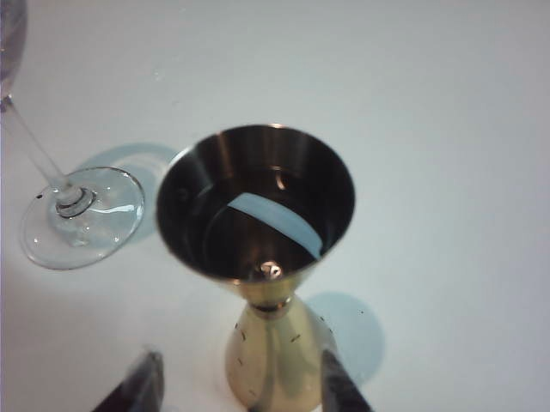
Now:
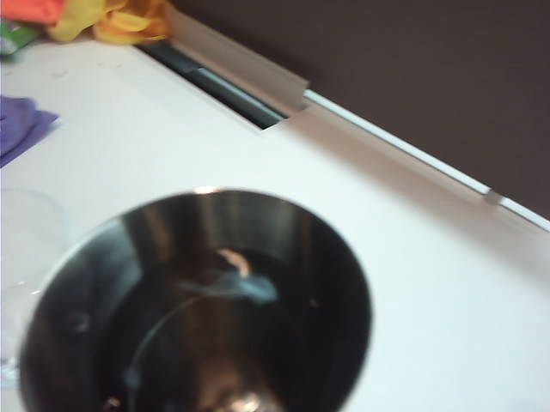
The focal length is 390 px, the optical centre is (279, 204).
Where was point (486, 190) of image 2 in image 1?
out of view
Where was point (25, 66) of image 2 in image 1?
out of view
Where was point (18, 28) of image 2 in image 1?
out of view
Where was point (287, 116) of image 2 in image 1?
out of view
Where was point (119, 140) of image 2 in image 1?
out of view
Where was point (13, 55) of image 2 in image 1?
out of view
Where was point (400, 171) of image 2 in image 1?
out of view
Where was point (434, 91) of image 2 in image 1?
out of view
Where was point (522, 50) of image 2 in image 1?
out of view
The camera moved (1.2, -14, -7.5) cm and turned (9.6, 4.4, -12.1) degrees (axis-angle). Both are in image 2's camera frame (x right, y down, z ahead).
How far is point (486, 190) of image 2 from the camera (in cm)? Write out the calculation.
Same point in image 1: out of view, so can't triangulate
Depth ~ 57.6 cm
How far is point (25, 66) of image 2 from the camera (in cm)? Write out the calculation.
Same point in image 1: out of view, so can't triangulate
Depth ~ 65.8 cm
